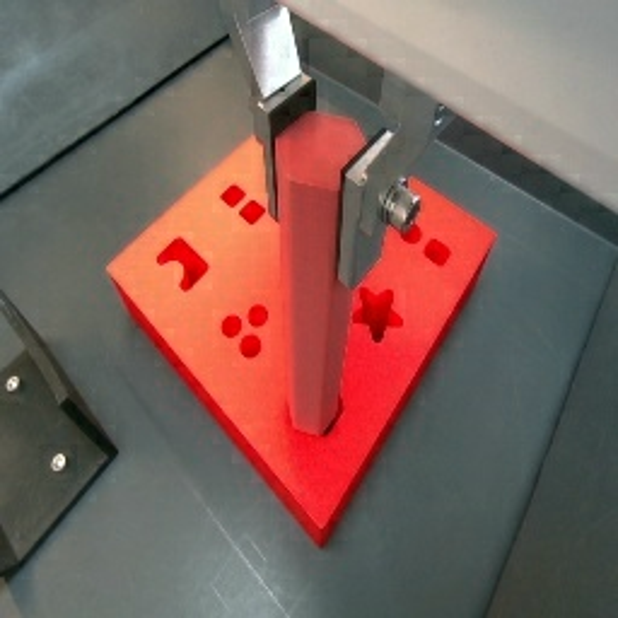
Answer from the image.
Of point [112, 95] and point [423, 220], the camera is farther from point [112, 95].
The estimated depth of point [474, 225] from the camera is 313 mm.
Subtracting the depth of point [356, 590] from that of point [508, 165] gives 155 mm.
Judging by eye, point [211, 481] is 275 mm from the camera.
